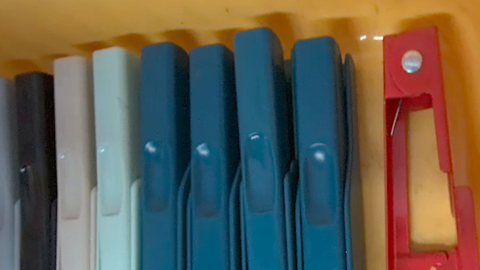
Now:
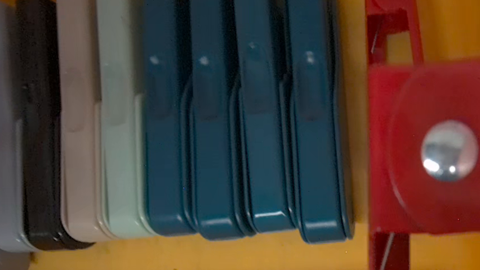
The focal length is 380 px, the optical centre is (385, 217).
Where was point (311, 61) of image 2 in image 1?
[320, 157]
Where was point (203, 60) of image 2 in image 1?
[202, 148]
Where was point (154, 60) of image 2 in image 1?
[151, 146]
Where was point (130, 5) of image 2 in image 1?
[128, 84]
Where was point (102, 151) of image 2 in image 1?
[97, 242]
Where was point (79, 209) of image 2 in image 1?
out of view
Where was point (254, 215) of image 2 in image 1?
out of view
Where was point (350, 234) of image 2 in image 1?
out of view
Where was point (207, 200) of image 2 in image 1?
out of view
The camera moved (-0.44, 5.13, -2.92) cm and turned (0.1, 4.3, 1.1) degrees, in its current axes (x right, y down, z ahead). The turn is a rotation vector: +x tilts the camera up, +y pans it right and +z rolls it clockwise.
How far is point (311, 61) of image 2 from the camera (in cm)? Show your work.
Match in image 1: (320, 157)
Lens distortion: small, but non-square pixels can throw off triangulation
Estimated depth ≈ 20.2 cm
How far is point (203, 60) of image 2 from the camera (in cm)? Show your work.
Match in image 1: (202, 148)
Lens distortion: small, but non-square pixels can throw off triangulation
Estimated depth ≈ 21.0 cm
